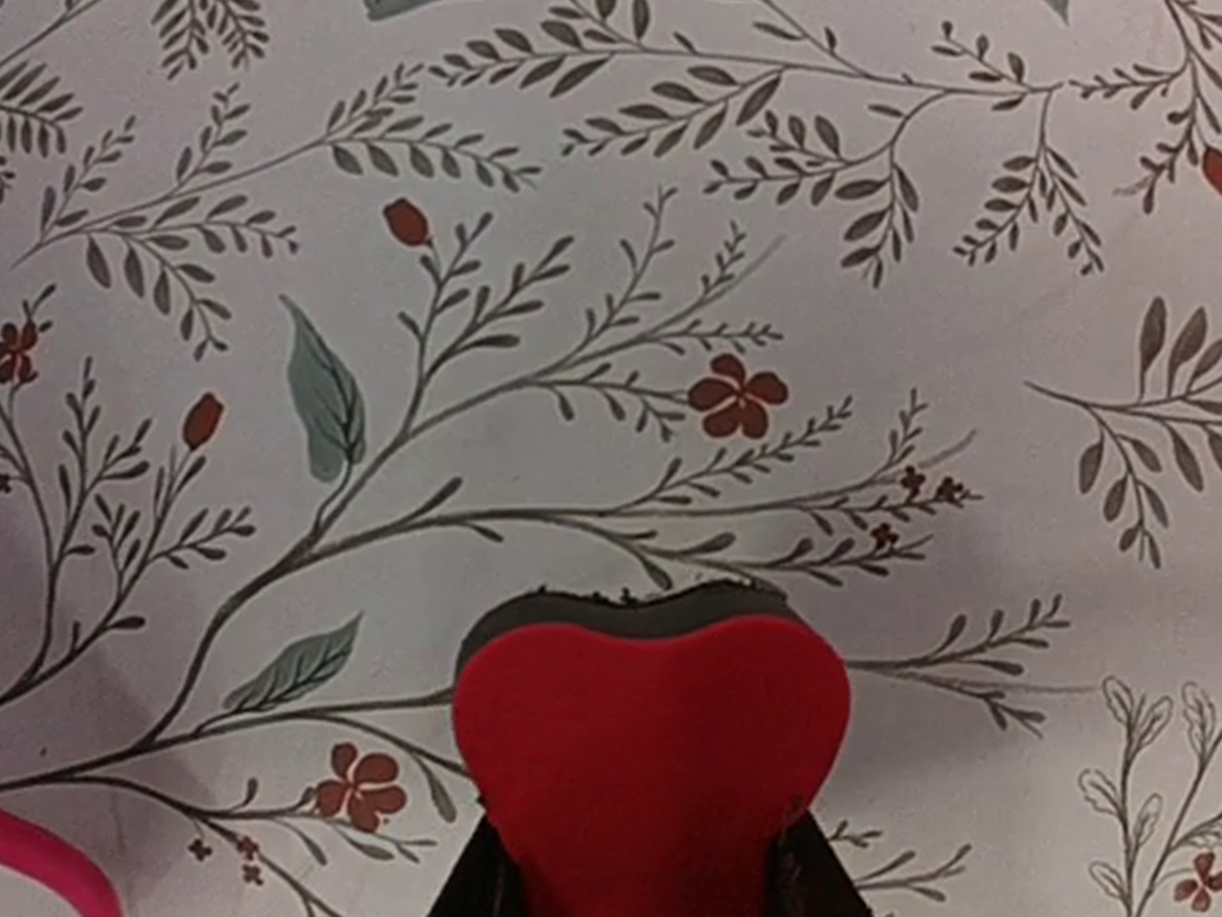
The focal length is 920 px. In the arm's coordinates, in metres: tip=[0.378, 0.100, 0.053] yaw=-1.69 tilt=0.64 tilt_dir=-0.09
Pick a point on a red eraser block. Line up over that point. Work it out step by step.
Red eraser block: at (646, 794)
Going straight down, the gripper lands at: (648, 841)
Gap right in the picture ≈ 0.001 m
Gap up in the picture ≈ 0.010 m
Picture right, in the arm's axes = (cos(yaw), sin(yaw)) = (cos(-1.69), sin(-1.69)) = (-0.119, -0.993)
Picture up, in the arm's axes = (-sin(yaw), cos(yaw)) = (0.993, -0.119)
Move = gap right × picture right + gap up × picture up = 0.001 × (-0.119, -0.993) + 0.010 × (0.993, -0.119) = (0.010, -0.002) m
Goal = tip + move = (0.378, 0.100) + (0.010, -0.002) = (0.388, 0.098) m
Length of the move = √(0.010² + (-0.002)²) = 0.010 m
Lined up to begin with (within 0.02 m)? 0.010 < 0.02, so yes
